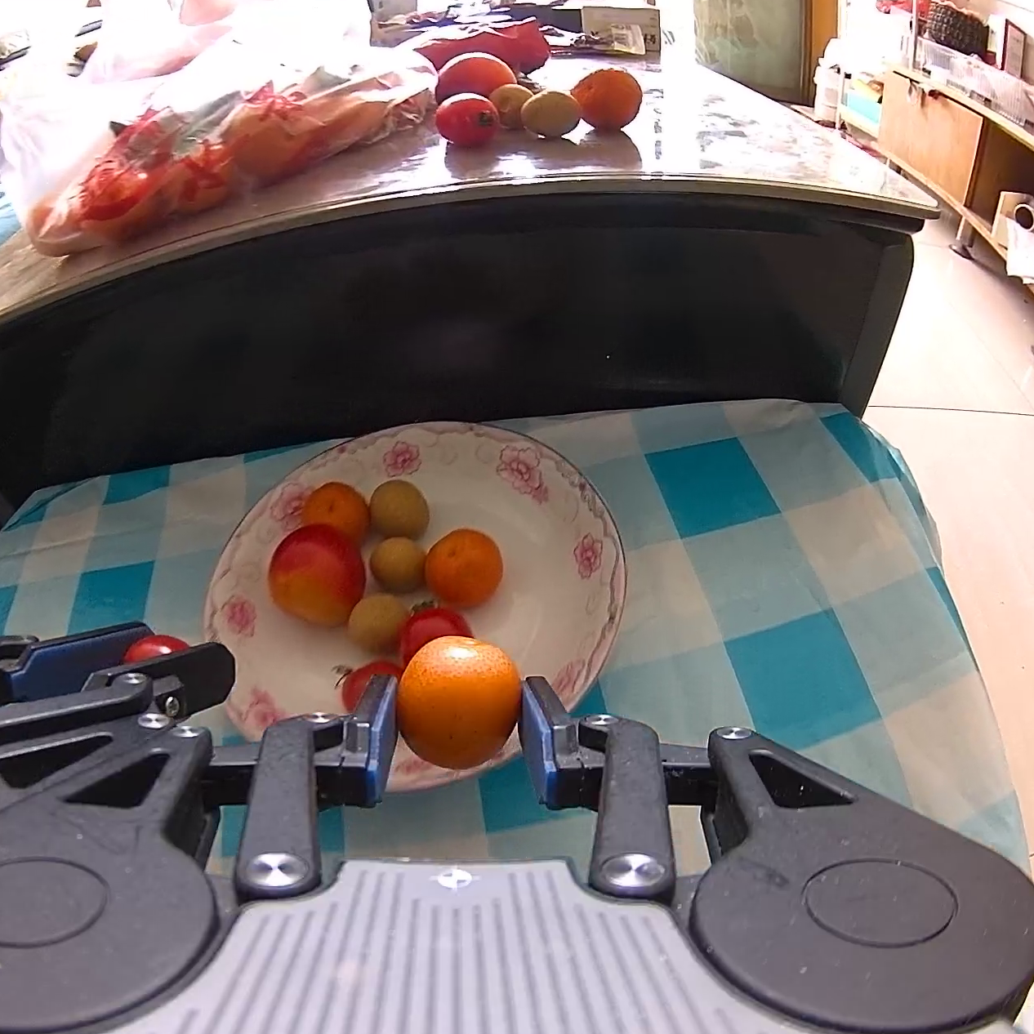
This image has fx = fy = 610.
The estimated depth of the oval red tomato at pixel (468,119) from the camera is 23.0 centimetres.
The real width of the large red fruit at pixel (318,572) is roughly 4.2 centimetres.
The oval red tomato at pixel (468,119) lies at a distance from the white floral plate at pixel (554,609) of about 22.7 centimetres.
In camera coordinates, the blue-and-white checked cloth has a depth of 23.9 centimetres.
